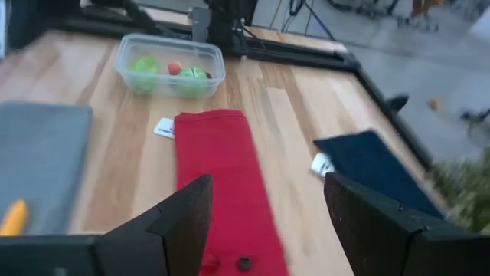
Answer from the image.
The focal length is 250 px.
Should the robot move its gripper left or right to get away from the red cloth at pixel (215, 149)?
right
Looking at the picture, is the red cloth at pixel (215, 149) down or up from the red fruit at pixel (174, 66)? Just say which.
down
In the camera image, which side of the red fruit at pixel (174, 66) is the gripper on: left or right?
right
